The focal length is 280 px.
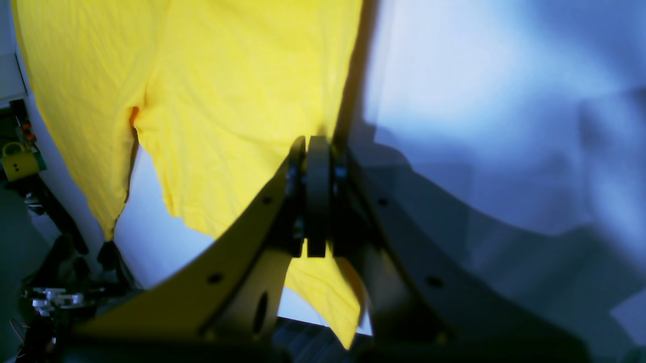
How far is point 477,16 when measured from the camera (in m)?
0.088

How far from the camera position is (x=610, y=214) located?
8.3 cm

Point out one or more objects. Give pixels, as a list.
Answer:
- yellow-looking cloth (227, 101)

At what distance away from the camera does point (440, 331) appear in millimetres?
49

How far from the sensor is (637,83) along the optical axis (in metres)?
0.070

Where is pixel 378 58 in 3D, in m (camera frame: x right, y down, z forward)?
(0.022, -0.049, 0.111)

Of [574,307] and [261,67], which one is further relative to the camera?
[261,67]

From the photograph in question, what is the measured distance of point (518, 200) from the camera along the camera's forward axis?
3.84 inches

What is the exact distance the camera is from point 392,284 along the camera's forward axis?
0.215ft

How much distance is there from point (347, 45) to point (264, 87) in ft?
0.179

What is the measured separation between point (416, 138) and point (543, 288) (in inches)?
2.85

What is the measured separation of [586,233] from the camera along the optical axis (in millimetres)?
88

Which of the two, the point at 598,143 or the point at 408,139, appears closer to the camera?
the point at 598,143

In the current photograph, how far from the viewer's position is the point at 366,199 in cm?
8.3

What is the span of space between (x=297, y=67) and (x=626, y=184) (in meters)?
0.130

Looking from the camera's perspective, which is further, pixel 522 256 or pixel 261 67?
pixel 261 67

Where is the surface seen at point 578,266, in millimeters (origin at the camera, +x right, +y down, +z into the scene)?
(86, 29, 92)
